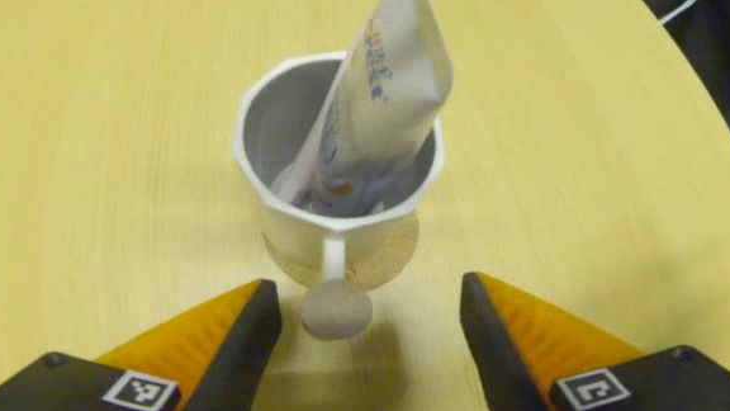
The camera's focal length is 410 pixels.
1. How far does the yellow desktop seen at (43,161) lie from the point of view of this shot?
Close to 0.253 m.
2. Need the farther of the spot at pixel (304,376) and the spot at pixel (43,42) from the camera.
It's the spot at pixel (43,42).
3. Is the spot at pixel (126,20) or is the spot at pixel (34,93) the farther one from the camera?
The spot at pixel (126,20) is the farther one.
4. Camera-to-spot at pixel (240,244) range?
The camera is 0.265 m from the spot at pixel (240,244).
5. Quick one: depth of the spot at pixel (525,273)?
It's 0.296 m away.
6. Please tell me the depth of the spot at pixel (226,51) as seen from the camera.
It's about 0.314 m away.
7. Between the spot at pixel (126,20) and the yellow desktop seen at (43,161), how far is it?
Estimated: 0.181 m.
